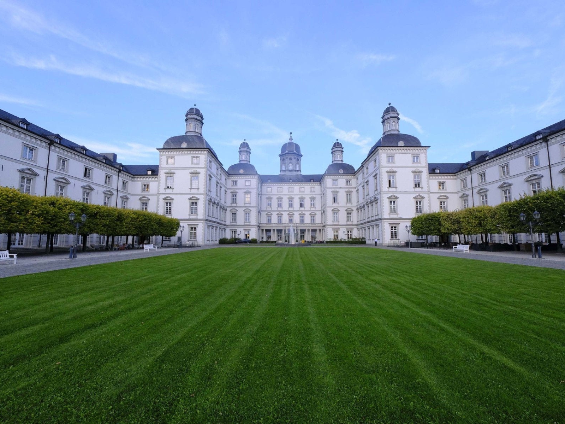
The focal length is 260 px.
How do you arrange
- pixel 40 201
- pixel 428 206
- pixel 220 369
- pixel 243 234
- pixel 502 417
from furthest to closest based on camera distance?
pixel 243 234 > pixel 428 206 > pixel 40 201 > pixel 220 369 > pixel 502 417

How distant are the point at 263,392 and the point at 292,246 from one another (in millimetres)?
34802

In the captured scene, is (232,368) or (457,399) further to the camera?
(232,368)

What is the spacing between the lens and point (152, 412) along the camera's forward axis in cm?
249

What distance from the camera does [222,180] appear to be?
55094 millimetres

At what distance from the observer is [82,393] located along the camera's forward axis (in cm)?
280

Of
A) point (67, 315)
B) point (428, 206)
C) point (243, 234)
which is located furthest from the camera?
point (243, 234)

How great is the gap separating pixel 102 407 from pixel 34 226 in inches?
935

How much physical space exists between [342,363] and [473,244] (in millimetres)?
37180

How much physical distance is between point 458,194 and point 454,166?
8216 mm

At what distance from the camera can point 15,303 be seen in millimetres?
6092

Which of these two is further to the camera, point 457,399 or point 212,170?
point 212,170

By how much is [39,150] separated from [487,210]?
49.6 metres

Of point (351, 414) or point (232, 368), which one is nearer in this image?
point (351, 414)

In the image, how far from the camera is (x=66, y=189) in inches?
1313

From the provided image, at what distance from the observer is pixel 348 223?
56.9 meters

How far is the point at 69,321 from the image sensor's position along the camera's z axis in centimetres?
499

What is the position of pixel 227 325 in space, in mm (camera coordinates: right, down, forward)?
(-979, 2056, 4664)

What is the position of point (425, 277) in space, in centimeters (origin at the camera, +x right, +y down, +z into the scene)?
(535, 243, 936)

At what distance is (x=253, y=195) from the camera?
58.7 m

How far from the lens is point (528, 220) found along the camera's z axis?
21248 millimetres

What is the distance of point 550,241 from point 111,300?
38.6m

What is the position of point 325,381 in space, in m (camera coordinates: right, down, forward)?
(0.50, 1.96, 2.95)
